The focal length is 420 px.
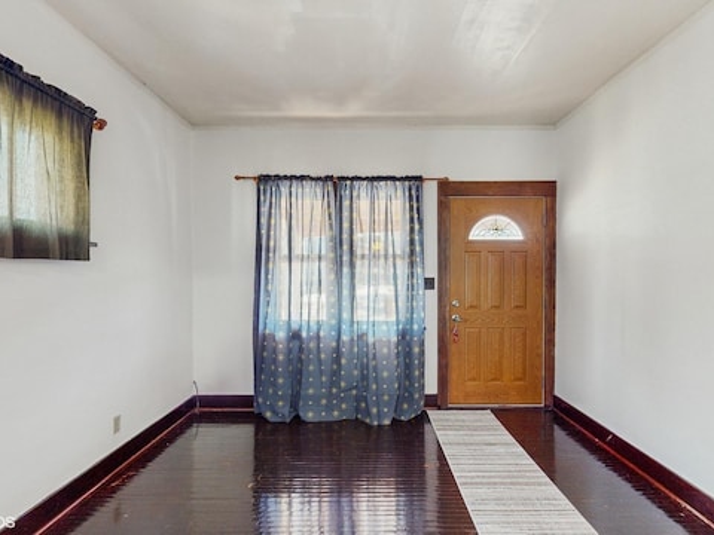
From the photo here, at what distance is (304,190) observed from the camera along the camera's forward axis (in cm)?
397

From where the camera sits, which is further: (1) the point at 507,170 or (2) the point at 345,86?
(1) the point at 507,170

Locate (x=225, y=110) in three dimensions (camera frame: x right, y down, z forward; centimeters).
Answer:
(-113, -135, 369)

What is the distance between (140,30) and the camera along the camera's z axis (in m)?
2.46

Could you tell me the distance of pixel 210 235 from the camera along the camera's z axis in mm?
4144

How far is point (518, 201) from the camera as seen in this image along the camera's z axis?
4062 mm

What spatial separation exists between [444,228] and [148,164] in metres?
2.59

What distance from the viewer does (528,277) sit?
13.3ft

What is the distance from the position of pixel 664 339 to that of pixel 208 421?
3.60 meters

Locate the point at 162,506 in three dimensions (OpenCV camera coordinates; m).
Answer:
(-1.13, 1.39, 2.50)

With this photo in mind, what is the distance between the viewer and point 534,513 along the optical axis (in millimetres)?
2350

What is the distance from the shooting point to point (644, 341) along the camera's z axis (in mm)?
2726

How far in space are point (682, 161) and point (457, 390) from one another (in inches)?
104

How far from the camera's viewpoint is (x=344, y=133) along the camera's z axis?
406 centimetres

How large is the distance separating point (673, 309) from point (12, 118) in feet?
11.8

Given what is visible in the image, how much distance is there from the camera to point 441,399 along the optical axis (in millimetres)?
4069

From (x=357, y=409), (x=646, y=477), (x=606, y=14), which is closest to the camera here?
(x=606, y=14)

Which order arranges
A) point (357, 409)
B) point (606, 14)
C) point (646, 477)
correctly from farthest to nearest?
point (357, 409)
point (646, 477)
point (606, 14)

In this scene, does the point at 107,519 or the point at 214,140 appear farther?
the point at 214,140

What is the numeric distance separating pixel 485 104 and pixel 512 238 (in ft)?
4.25

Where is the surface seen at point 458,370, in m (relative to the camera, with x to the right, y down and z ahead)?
(0.99, 1.00, 4.09)

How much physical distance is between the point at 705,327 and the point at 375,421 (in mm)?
2545

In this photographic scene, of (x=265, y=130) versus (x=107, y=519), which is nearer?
(x=107, y=519)
